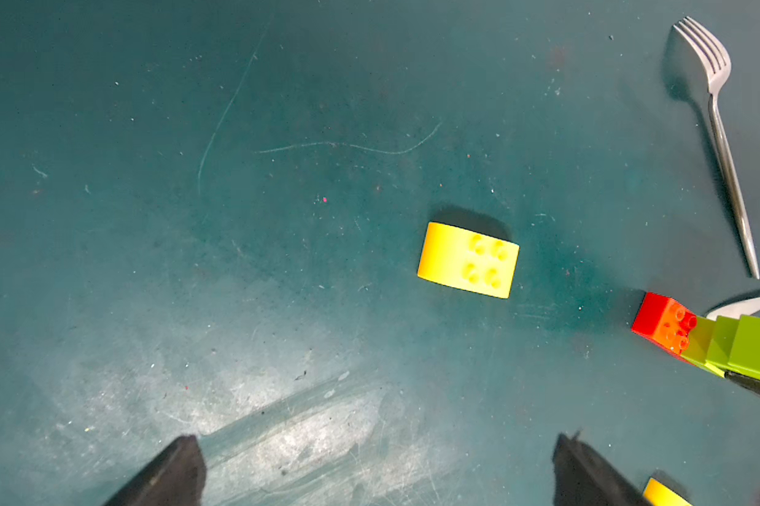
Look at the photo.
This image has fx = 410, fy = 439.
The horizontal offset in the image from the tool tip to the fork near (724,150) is 10.9 inches to the right.
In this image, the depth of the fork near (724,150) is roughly 13.2 inches.
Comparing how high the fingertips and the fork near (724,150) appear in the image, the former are lower.
